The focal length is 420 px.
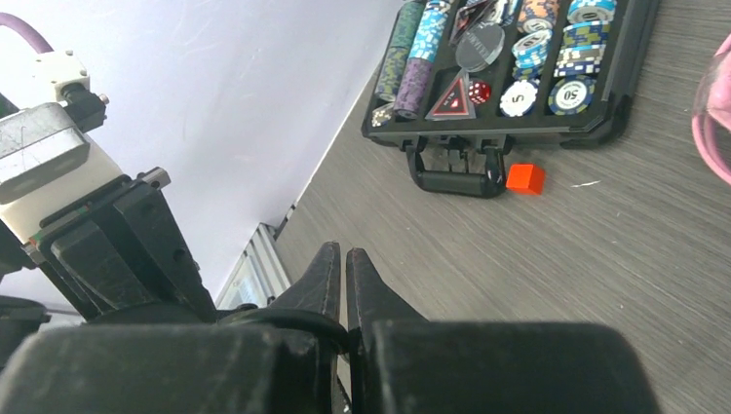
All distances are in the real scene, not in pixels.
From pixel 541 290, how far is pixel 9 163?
40.3cm

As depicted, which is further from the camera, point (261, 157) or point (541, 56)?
point (261, 157)

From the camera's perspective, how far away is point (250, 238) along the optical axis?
2.910 feet

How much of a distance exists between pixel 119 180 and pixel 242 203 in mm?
621

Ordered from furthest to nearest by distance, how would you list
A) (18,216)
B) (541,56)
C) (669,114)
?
(541,56), (669,114), (18,216)

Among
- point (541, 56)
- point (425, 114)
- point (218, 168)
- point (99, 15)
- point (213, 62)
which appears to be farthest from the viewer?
point (218, 168)

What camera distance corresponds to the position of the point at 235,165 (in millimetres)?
786

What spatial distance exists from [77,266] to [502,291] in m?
0.366

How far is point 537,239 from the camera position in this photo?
420mm

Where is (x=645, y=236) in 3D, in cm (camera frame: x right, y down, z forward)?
(22.9, 2.4, 35.0)

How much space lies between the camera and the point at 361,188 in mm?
656

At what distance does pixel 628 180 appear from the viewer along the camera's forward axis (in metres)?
0.372

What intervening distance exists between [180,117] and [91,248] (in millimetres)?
547

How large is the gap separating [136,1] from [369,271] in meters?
0.653

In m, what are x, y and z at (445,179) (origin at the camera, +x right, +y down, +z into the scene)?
(0.094, -0.032, 0.498)

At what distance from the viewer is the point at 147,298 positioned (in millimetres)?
228

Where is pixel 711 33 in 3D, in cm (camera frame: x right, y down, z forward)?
(28.9, -14.5, 35.8)

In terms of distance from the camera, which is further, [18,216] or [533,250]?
[533,250]

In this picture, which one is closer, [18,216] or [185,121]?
[18,216]

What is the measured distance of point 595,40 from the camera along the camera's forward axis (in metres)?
0.368

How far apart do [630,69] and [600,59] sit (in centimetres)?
2.9

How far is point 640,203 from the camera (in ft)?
1.182

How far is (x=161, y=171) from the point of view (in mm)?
243
